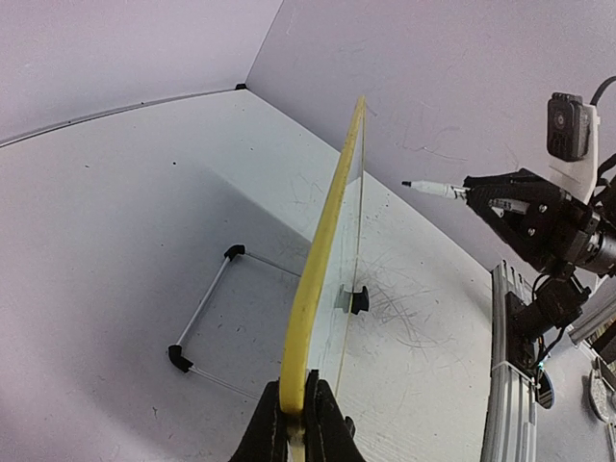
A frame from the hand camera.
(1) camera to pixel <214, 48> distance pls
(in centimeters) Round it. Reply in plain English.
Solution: In camera coordinates, pixel <214, 48> has a depth of 59 cm.
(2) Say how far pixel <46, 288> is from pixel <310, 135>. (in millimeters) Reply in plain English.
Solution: Measured in 3D, the distance from pixel <46, 288> to pixel <310, 135> is 576 mm.
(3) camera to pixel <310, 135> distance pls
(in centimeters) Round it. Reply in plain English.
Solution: The camera sees pixel <310, 135> at a depth of 68 cm.
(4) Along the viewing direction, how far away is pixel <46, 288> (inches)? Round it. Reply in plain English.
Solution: From where the picture was taken, pixel <46, 288> is about 9 in away.
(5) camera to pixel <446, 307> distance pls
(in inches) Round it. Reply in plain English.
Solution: From where the picture was taken, pixel <446, 307> is about 18 in away.
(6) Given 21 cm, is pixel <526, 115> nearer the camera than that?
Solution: No
